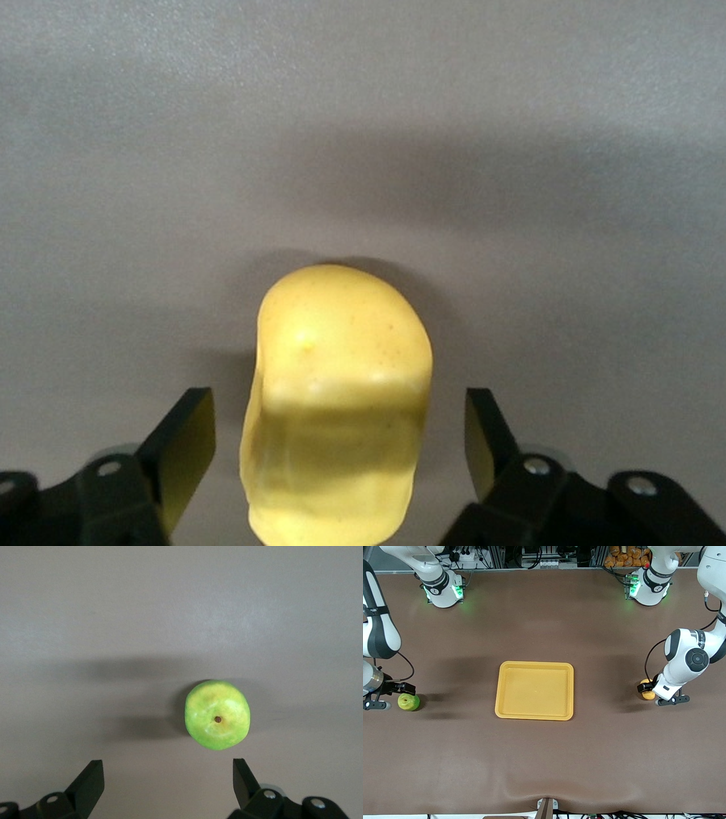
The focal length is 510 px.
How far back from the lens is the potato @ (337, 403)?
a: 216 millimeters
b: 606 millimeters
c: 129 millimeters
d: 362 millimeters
c

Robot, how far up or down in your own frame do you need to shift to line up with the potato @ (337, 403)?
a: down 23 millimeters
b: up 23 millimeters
b

